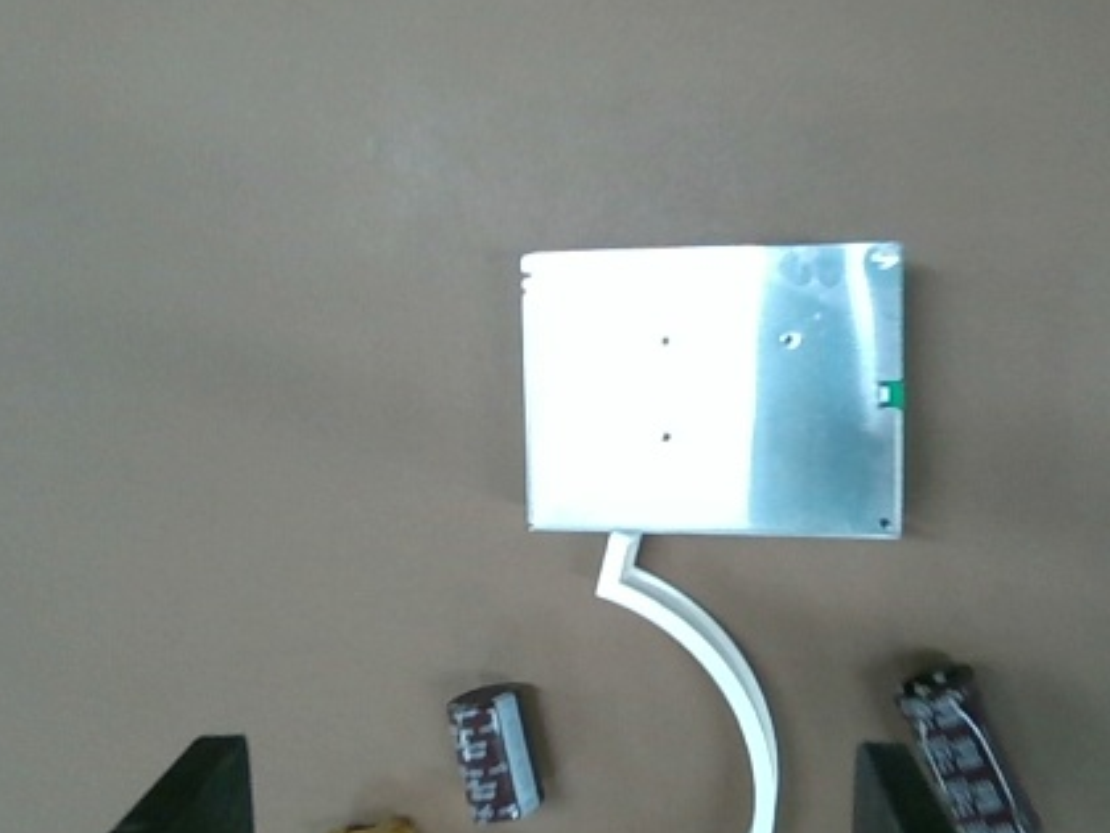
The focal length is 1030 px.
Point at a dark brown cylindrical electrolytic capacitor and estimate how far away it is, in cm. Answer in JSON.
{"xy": [492, 754], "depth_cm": 39.0}
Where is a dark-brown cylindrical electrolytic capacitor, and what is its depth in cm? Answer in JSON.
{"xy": [939, 702], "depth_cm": 35.2}
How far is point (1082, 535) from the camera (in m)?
0.363
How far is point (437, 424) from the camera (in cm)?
41.3
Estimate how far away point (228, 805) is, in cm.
14.3
